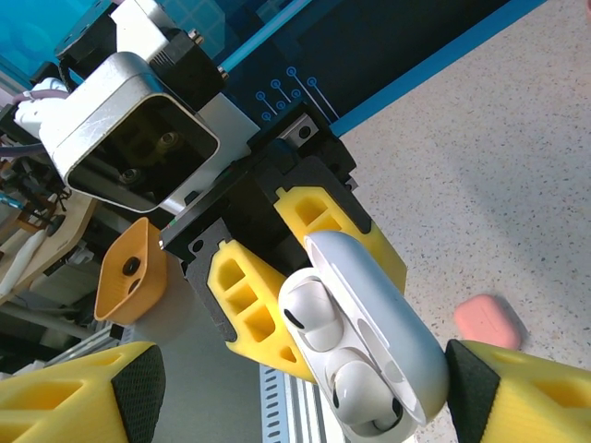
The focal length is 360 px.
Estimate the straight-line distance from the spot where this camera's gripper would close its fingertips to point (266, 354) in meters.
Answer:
0.05

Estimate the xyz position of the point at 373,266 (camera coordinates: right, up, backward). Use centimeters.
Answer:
(2.0, -1.1, -9.6)

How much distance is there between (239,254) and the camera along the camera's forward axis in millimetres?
150

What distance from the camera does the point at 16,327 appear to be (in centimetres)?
203.3

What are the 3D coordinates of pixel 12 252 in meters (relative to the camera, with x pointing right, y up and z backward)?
(-1.446, -0.138, -1.818)

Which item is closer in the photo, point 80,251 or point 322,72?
point 322,72

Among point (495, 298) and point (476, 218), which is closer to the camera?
point (495, 298)

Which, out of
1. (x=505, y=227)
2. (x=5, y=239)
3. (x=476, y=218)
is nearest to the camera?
(x=505, y=227)

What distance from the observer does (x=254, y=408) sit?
1.514ft

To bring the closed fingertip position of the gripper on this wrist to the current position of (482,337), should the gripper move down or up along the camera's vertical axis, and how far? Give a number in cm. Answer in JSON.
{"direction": "down", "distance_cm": 6.8}

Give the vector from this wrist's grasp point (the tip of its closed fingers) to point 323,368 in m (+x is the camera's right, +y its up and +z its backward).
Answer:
(0.006, -0.007, -0.013)

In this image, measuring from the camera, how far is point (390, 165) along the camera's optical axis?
55.1cm

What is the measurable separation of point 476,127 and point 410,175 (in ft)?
0.35

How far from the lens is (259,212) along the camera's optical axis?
0.569 feet

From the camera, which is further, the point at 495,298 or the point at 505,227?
the point at 505,227

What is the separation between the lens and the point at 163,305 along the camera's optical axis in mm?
723

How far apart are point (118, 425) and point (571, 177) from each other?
0.46 meters

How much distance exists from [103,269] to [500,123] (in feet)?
2.79

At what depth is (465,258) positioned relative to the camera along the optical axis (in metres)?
0.40

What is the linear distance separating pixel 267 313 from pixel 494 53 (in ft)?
1.94

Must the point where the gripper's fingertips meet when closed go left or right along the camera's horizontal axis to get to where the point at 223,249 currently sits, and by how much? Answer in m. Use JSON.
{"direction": "left", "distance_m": 0.033}

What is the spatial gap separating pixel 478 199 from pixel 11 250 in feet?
7.15

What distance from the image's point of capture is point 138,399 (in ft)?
0.27

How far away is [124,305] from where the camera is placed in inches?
27.62

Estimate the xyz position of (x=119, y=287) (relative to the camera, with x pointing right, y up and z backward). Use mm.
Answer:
(-414, -146, -840)

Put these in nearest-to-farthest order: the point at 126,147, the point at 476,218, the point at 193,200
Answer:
1. the point at 126,147
2. the point at 193,200
3. the point at 476,218

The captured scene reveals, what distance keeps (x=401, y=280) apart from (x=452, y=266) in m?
0.29
